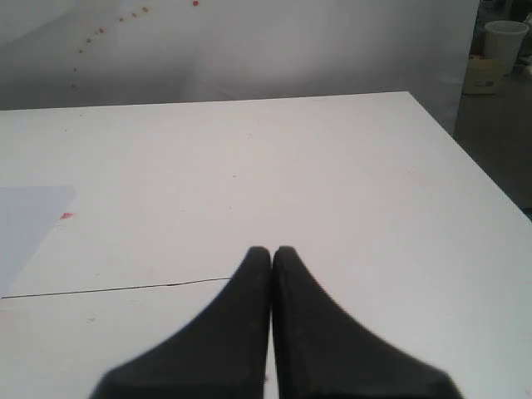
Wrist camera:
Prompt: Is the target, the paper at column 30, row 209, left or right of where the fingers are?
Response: left

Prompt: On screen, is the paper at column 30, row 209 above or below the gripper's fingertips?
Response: above

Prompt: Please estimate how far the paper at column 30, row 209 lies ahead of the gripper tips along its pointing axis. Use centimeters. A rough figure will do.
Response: 30 cm

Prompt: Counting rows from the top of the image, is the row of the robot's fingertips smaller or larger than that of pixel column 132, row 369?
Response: smaller

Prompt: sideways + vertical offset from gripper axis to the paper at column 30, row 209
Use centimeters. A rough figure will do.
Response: left by 25 cm, down by 11 cm

